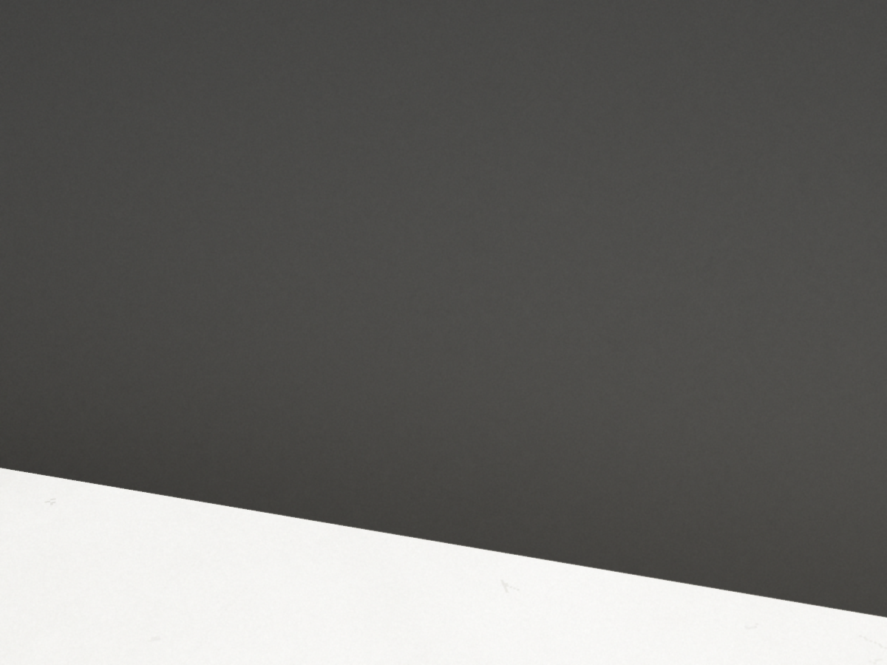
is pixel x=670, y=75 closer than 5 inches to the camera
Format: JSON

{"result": false}

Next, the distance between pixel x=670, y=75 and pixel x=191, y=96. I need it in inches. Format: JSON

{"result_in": 2.7}

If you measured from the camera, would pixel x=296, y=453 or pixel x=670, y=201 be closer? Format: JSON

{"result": "pixel x=670, y=201"}

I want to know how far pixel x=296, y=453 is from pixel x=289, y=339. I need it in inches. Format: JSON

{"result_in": 0.9}

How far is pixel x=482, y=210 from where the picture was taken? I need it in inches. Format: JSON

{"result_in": 7.3}

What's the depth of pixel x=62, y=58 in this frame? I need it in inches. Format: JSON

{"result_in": 7.5}

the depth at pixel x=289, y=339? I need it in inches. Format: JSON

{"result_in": 8.1}

